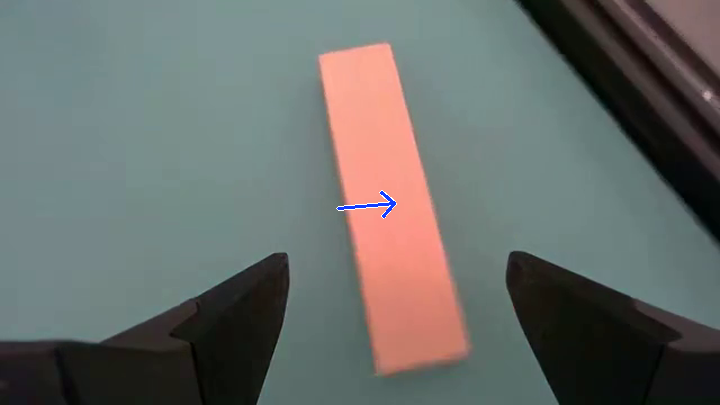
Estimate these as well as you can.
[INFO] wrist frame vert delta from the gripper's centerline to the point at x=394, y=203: 1.0 centimeters up
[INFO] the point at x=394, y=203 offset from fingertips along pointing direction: 2.7 centimeters
